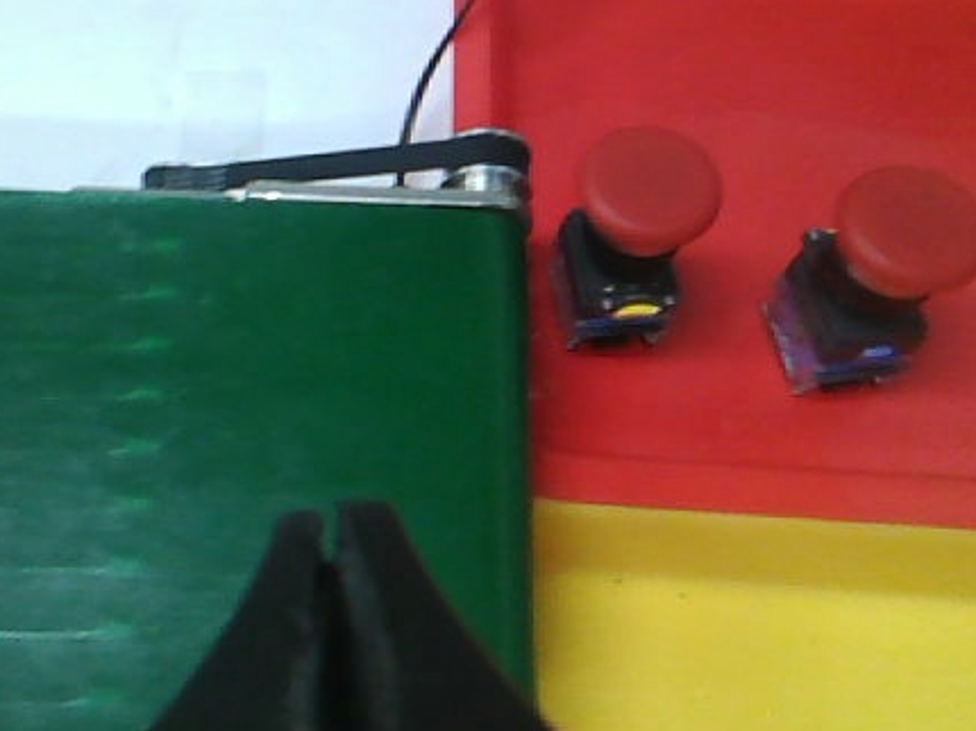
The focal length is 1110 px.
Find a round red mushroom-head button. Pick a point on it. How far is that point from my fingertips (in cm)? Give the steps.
Where the fingertips would meet: pixel (352, 598), depth: about 11.7 cm
Round red mushroom-head button: pixel (652, 182), depth: about 29.7 cm
Ahead = object depth - fingertip depth = 29.7 - 11.7 = 18.0 cm
Right of the fingertips: about 8.4 cm
Down from the fingertips: about -6.1 cm
Distance = sqrt(ahead^2 + right^2 + down^2) = sqrt(18.0^2 + 8.4^2 + (-6.1)^2) = 20.8 cm
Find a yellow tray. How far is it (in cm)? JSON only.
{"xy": [813, 691], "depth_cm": 31.1}
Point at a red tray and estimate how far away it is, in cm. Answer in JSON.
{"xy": [827, 17], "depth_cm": 41.8}
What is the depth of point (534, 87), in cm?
40.7
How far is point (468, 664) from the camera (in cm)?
8.2
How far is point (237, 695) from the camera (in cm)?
7.9
